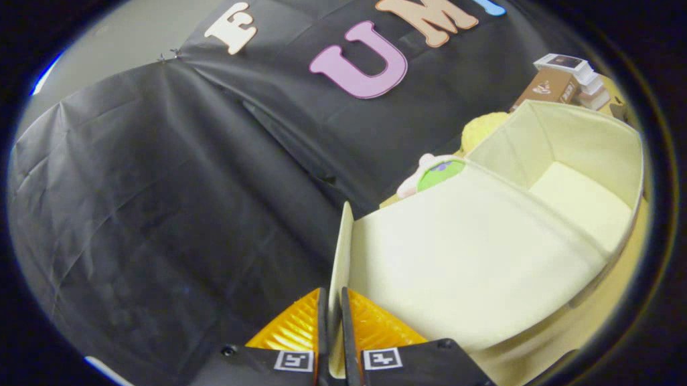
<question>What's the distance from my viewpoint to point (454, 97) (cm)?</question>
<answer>Around 66.2 centimeters.</answer>
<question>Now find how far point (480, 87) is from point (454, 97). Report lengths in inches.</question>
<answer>Around 5.1 inches.</answer>
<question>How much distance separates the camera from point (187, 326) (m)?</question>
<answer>Around 0.342 meters.</answer>
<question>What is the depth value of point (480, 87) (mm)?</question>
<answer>Around 614 millimeters.</answer>
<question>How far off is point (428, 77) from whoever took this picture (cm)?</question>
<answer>Around 64.2 centimeters.</answer>
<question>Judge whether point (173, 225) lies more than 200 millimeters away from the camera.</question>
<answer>Yes.</answer>
